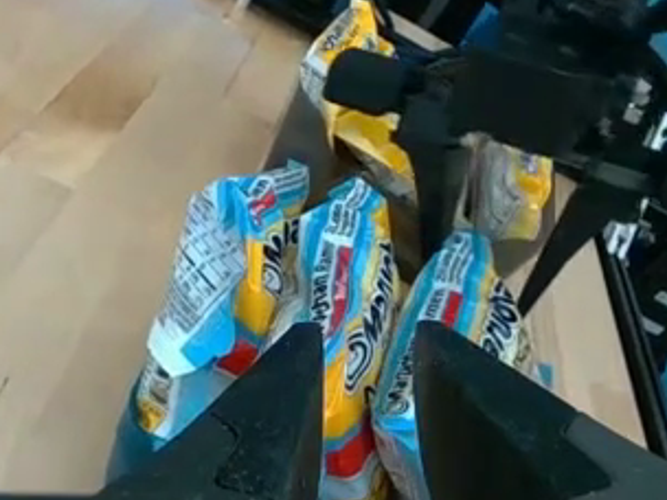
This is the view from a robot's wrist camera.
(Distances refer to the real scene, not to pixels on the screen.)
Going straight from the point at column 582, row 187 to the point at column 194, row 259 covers seventeen centimetres.
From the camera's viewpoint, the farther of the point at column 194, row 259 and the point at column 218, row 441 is the point at column 194, row 259.
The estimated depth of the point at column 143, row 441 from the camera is twenty-five centimetres.
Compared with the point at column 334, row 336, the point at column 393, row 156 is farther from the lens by twenty-three centimetres.
